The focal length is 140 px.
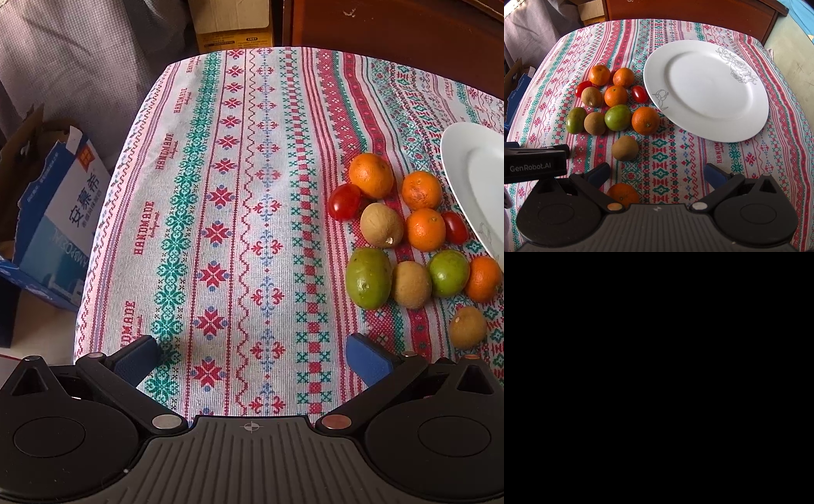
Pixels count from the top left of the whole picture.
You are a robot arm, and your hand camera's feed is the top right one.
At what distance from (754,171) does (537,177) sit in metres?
0.223

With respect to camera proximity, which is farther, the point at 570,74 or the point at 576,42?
the point at 576,42

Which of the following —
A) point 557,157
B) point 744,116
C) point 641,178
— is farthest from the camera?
point 744,116

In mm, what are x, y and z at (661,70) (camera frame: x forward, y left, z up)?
(198, -6, 87)

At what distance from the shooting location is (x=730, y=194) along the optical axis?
0.066 metres

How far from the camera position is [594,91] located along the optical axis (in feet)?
0.551

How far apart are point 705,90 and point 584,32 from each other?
12.29 inches

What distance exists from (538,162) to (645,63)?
0.183 meters

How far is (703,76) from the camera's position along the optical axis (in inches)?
8.05

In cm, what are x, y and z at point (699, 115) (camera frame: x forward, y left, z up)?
(17.2, -5.2, 1.9)

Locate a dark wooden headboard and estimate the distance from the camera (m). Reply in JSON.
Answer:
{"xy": [688, 11], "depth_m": 0.251}

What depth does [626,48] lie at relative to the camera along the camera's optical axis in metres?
0.236

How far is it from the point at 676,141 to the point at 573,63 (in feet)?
0.797

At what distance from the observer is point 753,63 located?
237mm

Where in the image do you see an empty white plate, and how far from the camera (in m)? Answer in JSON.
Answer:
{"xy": [705, 91], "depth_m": 0.192}

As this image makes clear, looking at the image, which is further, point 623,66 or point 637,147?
point 623,66

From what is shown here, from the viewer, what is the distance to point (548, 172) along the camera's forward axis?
81 mm

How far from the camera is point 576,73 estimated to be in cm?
20.7

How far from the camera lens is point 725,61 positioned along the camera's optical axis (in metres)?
0.223
